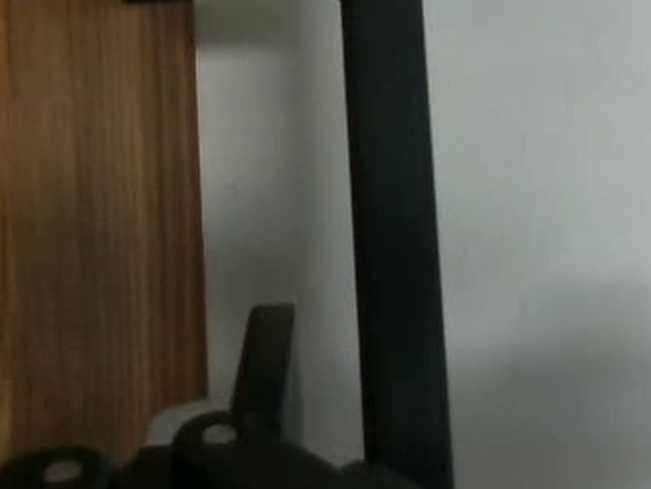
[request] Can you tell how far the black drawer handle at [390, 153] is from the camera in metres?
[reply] 0.20 m
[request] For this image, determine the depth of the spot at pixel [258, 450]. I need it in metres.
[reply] 0.13 m
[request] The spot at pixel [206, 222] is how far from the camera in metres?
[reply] 0.26 m
